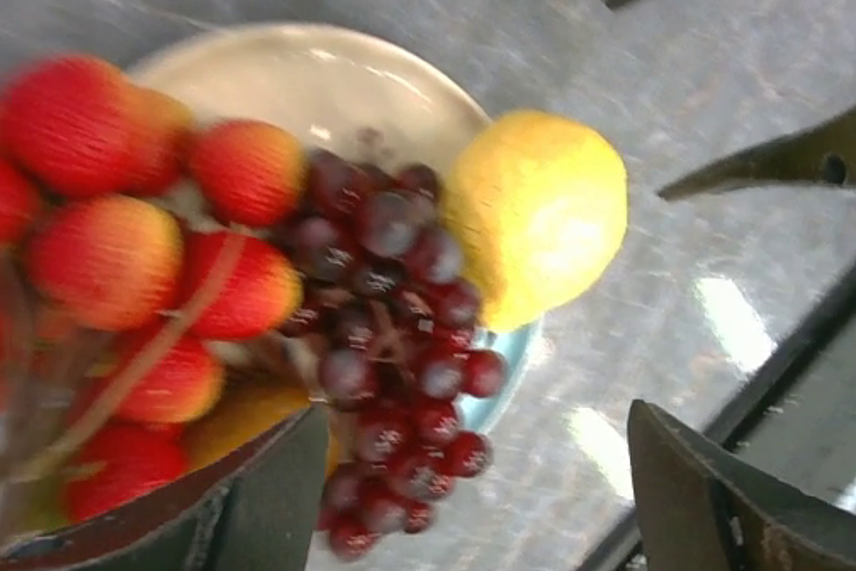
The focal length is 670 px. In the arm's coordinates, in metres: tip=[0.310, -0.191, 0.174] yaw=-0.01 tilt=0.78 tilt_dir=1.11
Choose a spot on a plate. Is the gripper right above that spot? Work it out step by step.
Plate: at (347, 90)
Spot straight below the gripper: (361, 331)
Offset right in the picture ≈ 0.006 m (as if seen from straight overhead; perspective puts the point's pixel left of the landing spot)
Offset up in the picture ≈ 0.093 m
Picture right, in the arm's axes = (cos(yaw), sin(yaw)) = (cos(-0.01), sin(-0.01)) = (1.000, -0.010)
Picture up, in the arm's axes = (-sin(yaw), cos(yaw)) = (0.010, 1.000)
Move = offset right * picture right + offset up * picture up = 0.006 * (1.000, -0.010) + 0.093 * (0.010, 1.000) = (0.007, 0.093) m
Goal = tip + move = (0.310, -0.191) + (0.007, 0.093) = (0.317, -0.098) m
Distance to move = sqrt(0.007^2 + 0.093^2) = 0.093 m
Lined up (within 0.02 m)? 0.093 >= 0.02, so no
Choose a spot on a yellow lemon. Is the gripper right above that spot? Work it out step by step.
Yellow lemon: at (535, 192)
Spot straight below the gripper: (361, 331)
Offset right in the picture ≈ 0.060 m
Offset up in the picture ≈ 0.051 m
Picture right, in the arm's axes = (cos(yaw), sin(yaw)) = (cos(-0.01), sin(-0.01)) = (1.000, -0.010)
Picture up, in the arm's axes = (-sin(yaw), cos(yaw)) = (0.010, 1.000)
Move = offset right * picture right + offset up * picture up = 0.060 * (1.000, -0.010) + 0.051 * (0.010, 1.000) = (0.061, 0.050) m
Goal = tip + move = (0.310, -0.191) + (0.061, 0.050) = (0.371, -0.141) m
Distance to move = sqrt(0.061^2 + 0.050^2) = 0.079 m
Lined up (within 0.02 m)? 0.079 >= 0.02, so no
